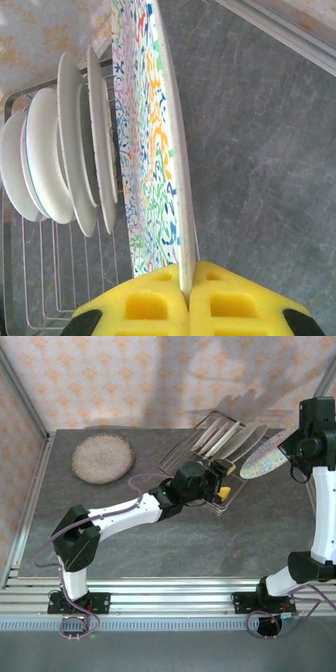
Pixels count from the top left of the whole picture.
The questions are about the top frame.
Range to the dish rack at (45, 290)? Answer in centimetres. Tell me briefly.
58.0 centimeters.
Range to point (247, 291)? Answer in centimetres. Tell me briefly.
7.0 centimeters.
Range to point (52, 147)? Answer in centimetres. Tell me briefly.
38.9 centimeters.
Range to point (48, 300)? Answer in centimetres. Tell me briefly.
57.4 centimeters.
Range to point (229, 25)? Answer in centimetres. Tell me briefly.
50.0 centimeters.
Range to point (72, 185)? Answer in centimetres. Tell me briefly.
32.0 centimeters.
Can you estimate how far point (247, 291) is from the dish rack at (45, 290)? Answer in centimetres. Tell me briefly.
60.5 centimeters or so.
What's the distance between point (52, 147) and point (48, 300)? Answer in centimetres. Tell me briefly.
About 34.4 centimeters.
